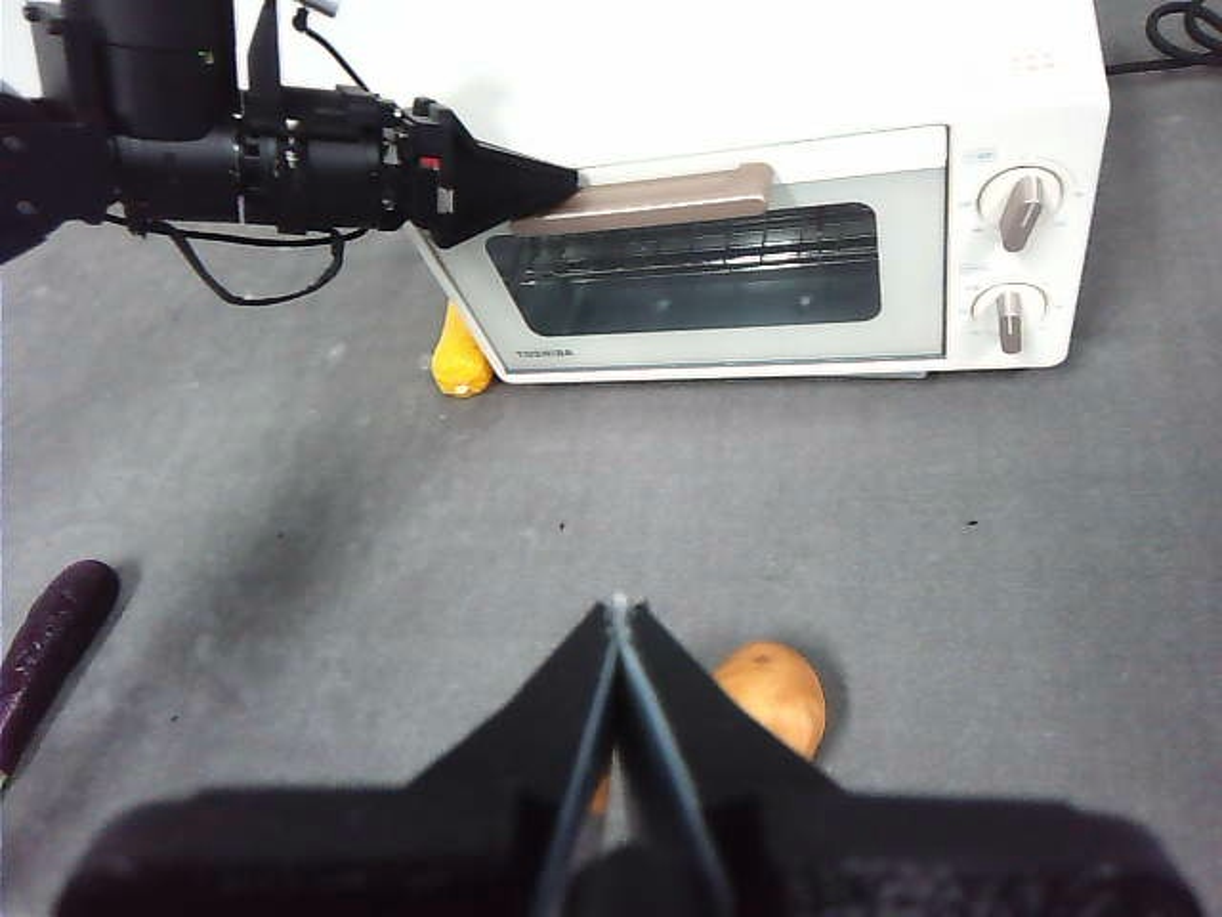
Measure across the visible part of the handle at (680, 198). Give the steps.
Actual size ~ 12.5 cm
Endpoints: (524, 217), (771, 187)
Size in pixels = sqrt((771 - 524)**2 + (217 - 187)**2) = 249 px
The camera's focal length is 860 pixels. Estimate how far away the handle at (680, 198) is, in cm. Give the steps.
Distance = focal length * actual size / size in pixels = 860 * 12.5 / 249 = 43.2 cm
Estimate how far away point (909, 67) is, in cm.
40.0
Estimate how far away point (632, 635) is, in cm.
11.6
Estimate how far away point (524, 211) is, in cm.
43.6
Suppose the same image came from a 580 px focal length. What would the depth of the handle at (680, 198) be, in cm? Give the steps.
Distance = focal length * actual size / size in pixels = 580 * 12.5 / 249 = 29.1 cm
